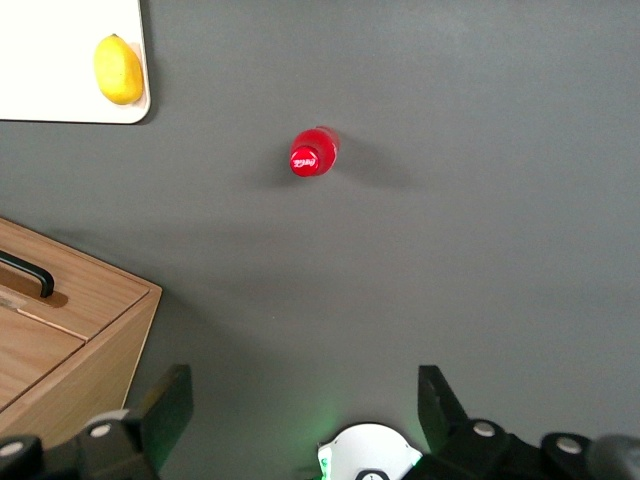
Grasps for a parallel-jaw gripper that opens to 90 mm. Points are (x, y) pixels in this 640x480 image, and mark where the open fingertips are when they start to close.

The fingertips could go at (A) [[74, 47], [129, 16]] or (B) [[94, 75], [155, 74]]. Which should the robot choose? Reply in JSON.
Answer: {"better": "B", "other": "misses"}

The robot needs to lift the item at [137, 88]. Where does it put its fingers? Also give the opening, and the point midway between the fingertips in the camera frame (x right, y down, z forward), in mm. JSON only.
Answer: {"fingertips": [[97, 90], [157, 85]], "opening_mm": 85, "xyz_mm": [-266, -205, 514]}

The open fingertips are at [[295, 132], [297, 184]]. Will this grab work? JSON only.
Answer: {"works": true}

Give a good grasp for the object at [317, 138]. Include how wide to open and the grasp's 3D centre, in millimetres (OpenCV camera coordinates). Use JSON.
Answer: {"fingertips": [[291, 136], [336, 175]], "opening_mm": 59, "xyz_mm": [-10, -84, 386]}

